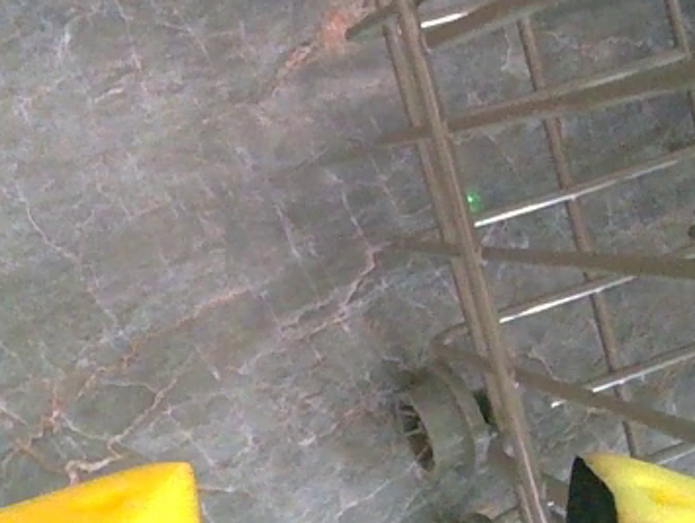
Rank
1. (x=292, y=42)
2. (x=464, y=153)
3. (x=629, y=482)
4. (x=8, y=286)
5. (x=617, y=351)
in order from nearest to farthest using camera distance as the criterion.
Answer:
(x=629, y=482)
(x=8, y=286)
(x=292, y=42)
(x=464, y=153)
(x=617, y=351)

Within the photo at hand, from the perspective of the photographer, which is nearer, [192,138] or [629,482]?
[629,482]

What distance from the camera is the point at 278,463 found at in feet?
0.784

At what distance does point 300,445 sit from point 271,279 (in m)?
0.052

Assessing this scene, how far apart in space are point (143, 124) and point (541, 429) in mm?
168

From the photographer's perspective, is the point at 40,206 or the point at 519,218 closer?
the point at 40,206

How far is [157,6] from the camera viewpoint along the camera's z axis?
0.220 meters

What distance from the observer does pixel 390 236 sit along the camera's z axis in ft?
0.816

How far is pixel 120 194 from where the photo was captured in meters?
0.219

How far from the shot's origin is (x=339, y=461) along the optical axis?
246 mm

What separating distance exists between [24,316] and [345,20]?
0.129 metres

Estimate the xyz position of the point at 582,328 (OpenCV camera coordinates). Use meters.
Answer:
(0.085, 0.024, 0.277)

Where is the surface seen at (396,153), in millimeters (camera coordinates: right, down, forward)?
(16, -35, 249)

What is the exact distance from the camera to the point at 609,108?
27.7 cm

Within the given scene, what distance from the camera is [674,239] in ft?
0.951

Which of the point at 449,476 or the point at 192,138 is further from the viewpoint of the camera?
the point at 449,476

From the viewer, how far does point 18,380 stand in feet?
0.696

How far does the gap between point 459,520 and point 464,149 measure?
0.406 feet

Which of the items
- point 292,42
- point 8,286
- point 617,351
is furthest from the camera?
point 617,351

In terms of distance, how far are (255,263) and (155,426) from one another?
2.15 inches

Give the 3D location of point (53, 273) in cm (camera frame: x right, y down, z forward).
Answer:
(-8.0, 0.3, 21.4)

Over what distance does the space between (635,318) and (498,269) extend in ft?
0.204

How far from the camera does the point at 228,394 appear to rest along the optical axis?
0.232 metres
